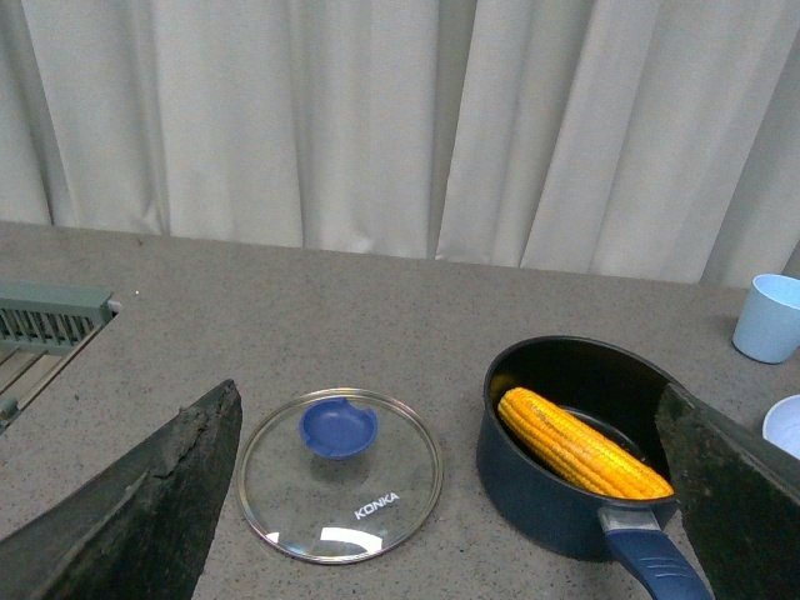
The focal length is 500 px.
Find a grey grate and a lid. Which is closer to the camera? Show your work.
Grey grate: at (44, 318), depth ≈ 61.3 cm
Lid: at (340, 475), depth ≈ 41.2 cm
Compare the depths: 41.2 < 61.3
Closer: lid
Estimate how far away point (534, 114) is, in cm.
62.6
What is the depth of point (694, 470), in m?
0.087
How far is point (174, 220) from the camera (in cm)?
74.0
